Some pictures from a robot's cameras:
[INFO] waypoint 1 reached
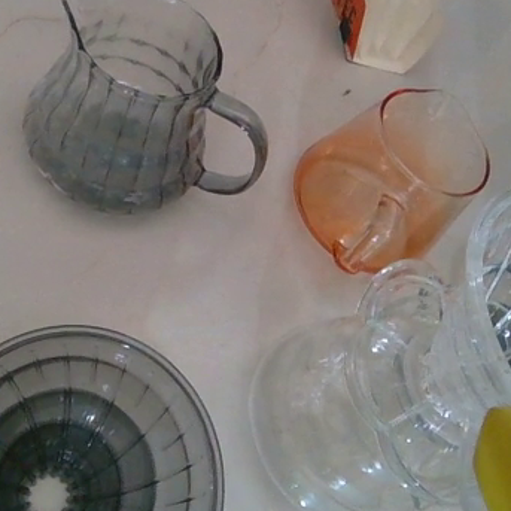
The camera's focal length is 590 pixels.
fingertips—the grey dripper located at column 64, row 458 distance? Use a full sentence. The grey dripper located at column 64, row 458 lies roughly 18.7 centimetres from the fingertips.
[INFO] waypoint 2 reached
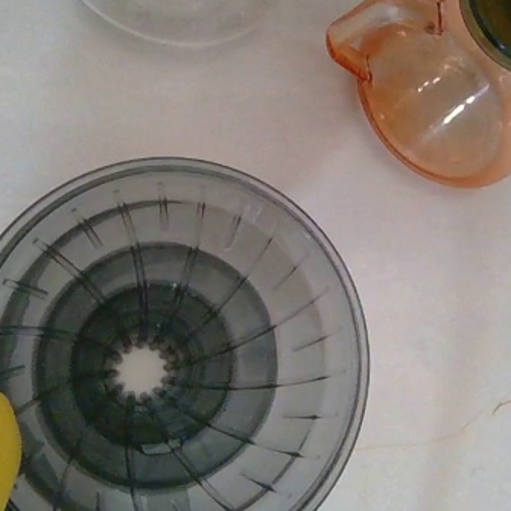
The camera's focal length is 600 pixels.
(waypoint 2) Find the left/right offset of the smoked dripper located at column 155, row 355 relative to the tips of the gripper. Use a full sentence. The sideways correction needed to align the end effector with the smoked dripper located at column 155, row 355 is 6.0 centimetres left.
